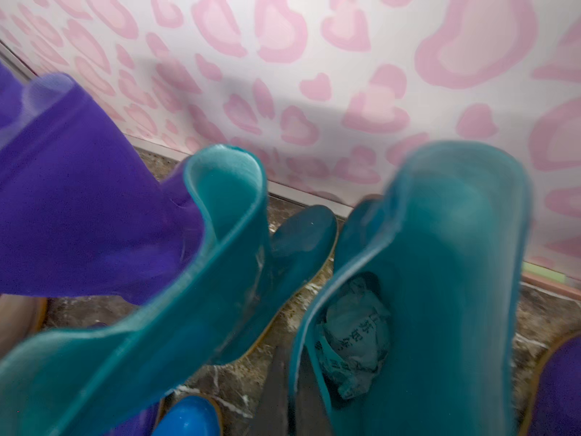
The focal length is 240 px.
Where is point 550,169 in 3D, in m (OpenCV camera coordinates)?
(0.242, -0.042, 0.230)

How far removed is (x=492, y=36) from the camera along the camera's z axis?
17.3cm

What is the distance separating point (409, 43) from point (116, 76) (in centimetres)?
44.7

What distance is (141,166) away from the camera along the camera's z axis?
250mm

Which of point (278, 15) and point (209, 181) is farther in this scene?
point (278, 15)

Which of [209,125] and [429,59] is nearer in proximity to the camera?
[429,59]

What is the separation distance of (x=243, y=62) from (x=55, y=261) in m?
0.257

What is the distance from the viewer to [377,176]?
0.336 m

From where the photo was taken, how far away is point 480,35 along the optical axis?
0.574 ft

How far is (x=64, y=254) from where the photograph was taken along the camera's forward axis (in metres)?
0.206

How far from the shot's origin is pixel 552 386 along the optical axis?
253 mm

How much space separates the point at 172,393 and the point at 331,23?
0.436m

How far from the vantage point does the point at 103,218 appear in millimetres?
225

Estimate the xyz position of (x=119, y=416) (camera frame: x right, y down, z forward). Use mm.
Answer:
(-82, 88, 114)

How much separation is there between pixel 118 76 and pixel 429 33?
1.487 feet

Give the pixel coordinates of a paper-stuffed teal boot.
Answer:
(443,264)

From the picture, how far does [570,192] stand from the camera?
0.789ft

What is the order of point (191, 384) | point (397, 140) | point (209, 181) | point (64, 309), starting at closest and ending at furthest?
point (209, 181)
point (397, 140)
point (191, 384)
point (64, 309)
